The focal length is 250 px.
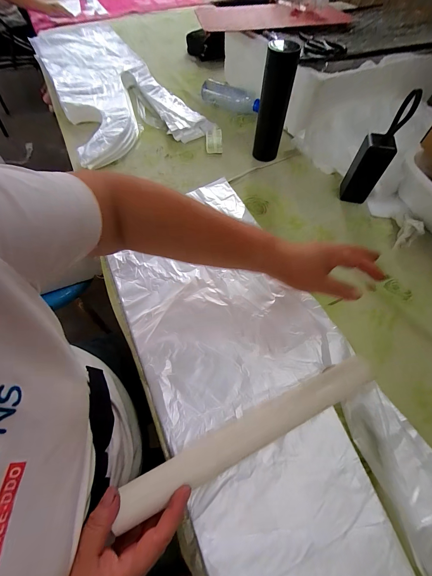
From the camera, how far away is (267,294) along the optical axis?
44.4 cm

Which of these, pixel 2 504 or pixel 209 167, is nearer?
pixel 2 504

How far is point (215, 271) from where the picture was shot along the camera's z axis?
1.535ft

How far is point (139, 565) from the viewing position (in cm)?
23.3

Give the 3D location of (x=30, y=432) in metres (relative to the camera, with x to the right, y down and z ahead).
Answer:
(-0.154, 0.120, 0.207)

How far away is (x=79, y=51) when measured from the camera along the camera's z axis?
906mm

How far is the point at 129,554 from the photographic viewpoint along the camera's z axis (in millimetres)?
241

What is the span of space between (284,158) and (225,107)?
0.297 m

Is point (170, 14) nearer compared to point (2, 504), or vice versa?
point (2, 504)

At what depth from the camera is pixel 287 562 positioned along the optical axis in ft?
0.895

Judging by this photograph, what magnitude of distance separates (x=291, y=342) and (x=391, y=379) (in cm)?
16.1

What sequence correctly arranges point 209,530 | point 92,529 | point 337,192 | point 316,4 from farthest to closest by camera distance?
point 316,4 → point 337,192 → point 209,530 → point 92,529

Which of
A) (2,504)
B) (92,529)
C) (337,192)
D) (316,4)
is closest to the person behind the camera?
(2,504)

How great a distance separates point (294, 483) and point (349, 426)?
110 millimetres

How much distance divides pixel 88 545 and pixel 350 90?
0.935 metres

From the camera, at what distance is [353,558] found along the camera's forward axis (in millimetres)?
275

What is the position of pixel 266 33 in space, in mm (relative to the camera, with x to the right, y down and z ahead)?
(139, -698, 686)

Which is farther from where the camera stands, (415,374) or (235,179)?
(235,179)

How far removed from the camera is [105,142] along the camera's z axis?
644 mm

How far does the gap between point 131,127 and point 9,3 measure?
133.1 centimetres

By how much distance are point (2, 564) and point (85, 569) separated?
0.291 ft

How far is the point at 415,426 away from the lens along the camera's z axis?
0.353 metres

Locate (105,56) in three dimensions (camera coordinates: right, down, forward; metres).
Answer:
(-0.405, -0.850, 0.919)
